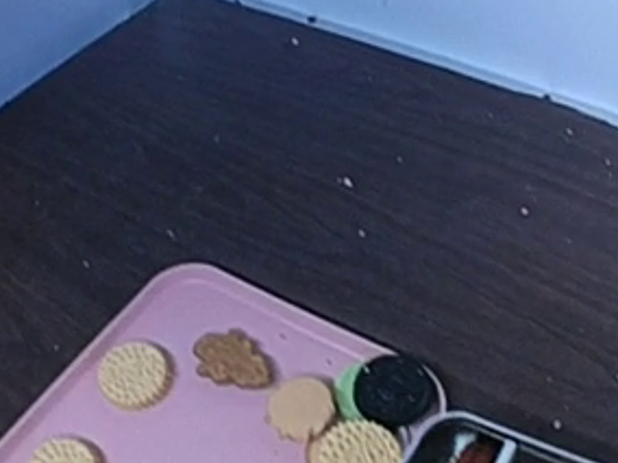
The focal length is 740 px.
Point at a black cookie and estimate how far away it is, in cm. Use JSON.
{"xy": [394, 388], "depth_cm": 41.2}
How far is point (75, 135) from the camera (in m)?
0.631
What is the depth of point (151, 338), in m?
0.462
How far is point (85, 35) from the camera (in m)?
0.804
